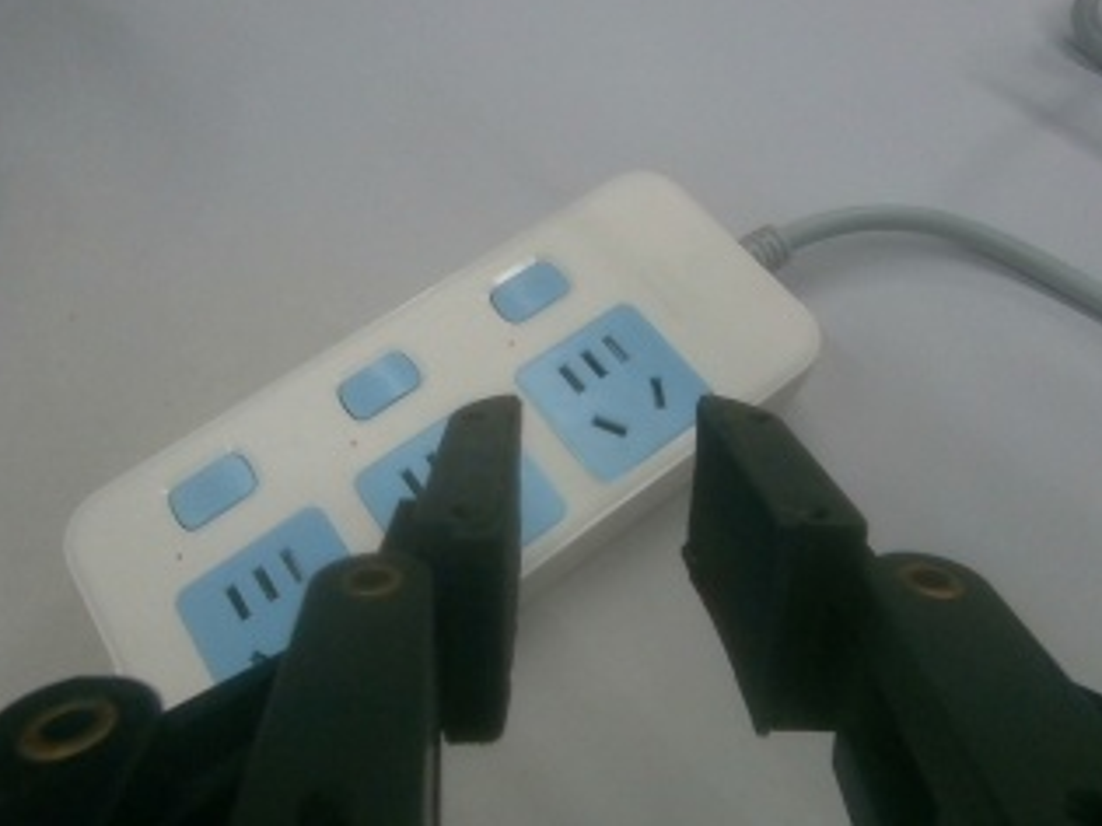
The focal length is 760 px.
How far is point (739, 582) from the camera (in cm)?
8.3
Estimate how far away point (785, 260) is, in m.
0.201
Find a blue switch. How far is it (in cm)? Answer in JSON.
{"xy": [218, 484], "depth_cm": 16.3}
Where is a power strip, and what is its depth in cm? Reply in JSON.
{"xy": [617, 316], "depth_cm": 17.9}
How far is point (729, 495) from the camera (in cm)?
8.6
